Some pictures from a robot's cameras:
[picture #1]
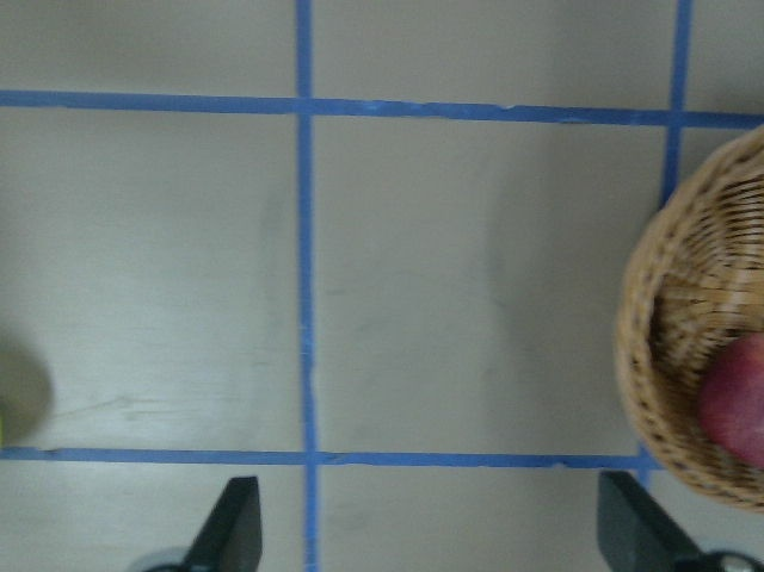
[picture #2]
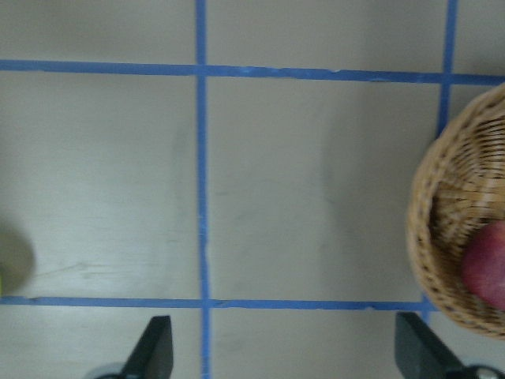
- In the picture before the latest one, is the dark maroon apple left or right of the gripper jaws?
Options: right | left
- right
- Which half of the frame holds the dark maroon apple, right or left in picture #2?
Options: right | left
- right
